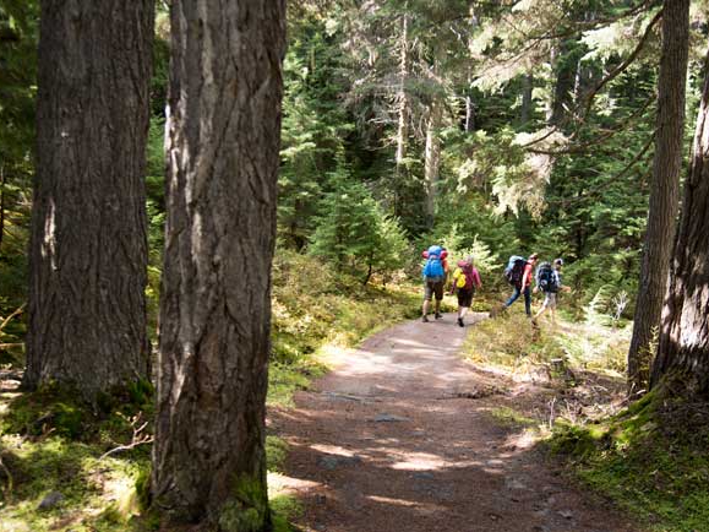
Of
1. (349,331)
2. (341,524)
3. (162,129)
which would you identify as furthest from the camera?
(162,129)

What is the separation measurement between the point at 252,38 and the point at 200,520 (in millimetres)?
2607

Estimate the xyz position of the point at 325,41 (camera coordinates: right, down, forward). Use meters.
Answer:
(-1.55, -11.90, 27.06)

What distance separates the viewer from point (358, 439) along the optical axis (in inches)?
226

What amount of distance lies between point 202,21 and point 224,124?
1.65 ft

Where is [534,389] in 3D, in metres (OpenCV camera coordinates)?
(2.86, 1.96, 8.07)

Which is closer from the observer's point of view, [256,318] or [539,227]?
[256,318]

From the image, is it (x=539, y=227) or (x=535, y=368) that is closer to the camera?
(x=535, y=368)

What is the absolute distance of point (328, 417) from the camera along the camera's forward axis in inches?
259

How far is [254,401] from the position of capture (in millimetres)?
2891

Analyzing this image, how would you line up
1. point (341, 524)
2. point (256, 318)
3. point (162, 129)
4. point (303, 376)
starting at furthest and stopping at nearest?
point (162, 129) → point (303, 376) → point (341, 524) → point (256, 318)

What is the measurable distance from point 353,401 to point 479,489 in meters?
3.18

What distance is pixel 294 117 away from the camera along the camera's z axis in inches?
798

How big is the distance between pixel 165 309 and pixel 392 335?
9637mm

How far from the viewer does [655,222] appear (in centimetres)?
695

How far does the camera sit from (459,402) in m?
7.57

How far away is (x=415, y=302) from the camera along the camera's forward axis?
16225 millimetres

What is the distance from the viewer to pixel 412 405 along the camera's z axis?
7.48 m

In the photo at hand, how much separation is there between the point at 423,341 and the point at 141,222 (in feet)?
27.1

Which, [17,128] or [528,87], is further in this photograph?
[528,87]

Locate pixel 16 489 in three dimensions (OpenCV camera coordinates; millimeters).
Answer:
(-2191, 1449, 3338)

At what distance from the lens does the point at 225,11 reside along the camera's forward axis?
251 centimetres

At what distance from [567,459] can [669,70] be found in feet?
17.2
